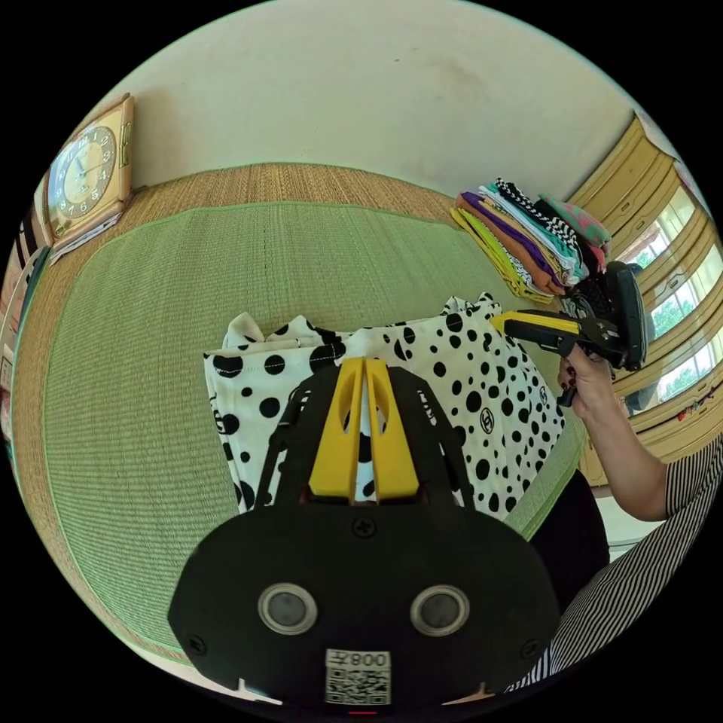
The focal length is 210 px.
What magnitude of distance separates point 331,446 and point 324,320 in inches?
8.34

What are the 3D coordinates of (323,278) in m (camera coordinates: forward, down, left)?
(0.286, -0.129, 0.059)

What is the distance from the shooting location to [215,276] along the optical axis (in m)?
0.235

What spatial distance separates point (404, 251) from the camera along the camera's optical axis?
0.373m

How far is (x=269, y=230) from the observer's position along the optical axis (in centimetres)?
29.1

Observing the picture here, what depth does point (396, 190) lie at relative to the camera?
1.619 feet

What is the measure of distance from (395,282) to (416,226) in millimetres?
236

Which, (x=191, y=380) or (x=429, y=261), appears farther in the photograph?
(x=429, y=261)

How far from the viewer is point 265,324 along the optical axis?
236 millimetres

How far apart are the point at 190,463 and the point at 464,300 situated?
48.6 centimetres

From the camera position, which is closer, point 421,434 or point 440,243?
point 421,434

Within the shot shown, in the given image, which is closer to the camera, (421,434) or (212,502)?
(421,434)

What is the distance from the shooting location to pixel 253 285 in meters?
0.249

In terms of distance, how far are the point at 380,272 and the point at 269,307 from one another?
0.185 meters

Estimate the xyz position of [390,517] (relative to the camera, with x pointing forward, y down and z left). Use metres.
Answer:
(0.050, 0.040, -0.007)

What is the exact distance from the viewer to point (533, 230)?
1.237ft

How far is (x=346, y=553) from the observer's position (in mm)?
41

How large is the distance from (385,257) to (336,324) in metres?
0.177

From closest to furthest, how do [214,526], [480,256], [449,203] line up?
1. [214,526]
2. [480,256]
3. [449,203]

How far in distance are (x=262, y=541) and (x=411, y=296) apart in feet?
1.136

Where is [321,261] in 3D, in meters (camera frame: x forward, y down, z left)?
(0.297, -0.162, 0.065)

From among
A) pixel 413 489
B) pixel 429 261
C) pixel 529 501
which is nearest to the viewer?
pixel 413 489

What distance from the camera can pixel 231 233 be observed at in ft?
0.875
